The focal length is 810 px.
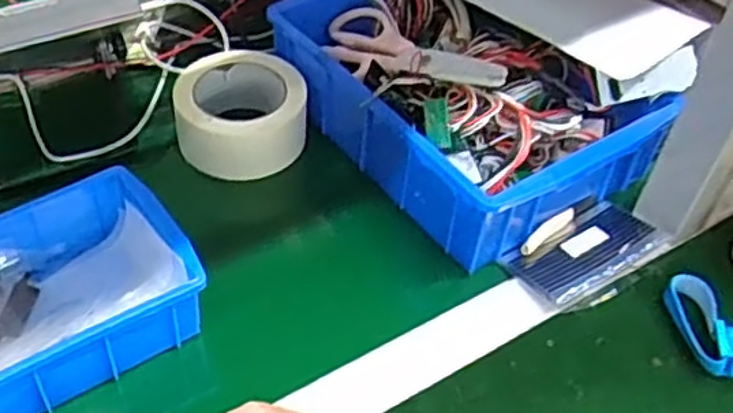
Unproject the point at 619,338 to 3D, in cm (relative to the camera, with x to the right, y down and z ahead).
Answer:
(17.3, 9.2, 58.8)

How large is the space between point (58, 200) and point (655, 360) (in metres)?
0.44

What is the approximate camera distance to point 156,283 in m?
0.56

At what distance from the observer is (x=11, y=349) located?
1.714 feet

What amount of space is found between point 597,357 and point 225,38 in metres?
0.40

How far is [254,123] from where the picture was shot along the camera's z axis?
649 millimetres

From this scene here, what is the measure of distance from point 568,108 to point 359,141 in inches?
6.42

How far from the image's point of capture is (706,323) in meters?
0.59

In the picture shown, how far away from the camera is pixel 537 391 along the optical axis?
1.825 ft

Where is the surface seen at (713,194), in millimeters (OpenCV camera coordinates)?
(247, -8, 621)

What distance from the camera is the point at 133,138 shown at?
681 millimetres

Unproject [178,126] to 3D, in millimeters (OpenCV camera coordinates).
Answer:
(-162, -68, 679)

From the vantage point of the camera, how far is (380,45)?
27.83 inches

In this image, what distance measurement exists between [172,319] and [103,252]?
0.360 feet

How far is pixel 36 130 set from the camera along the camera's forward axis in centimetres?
67.7

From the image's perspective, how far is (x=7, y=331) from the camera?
0.53m

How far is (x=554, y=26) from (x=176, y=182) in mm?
339
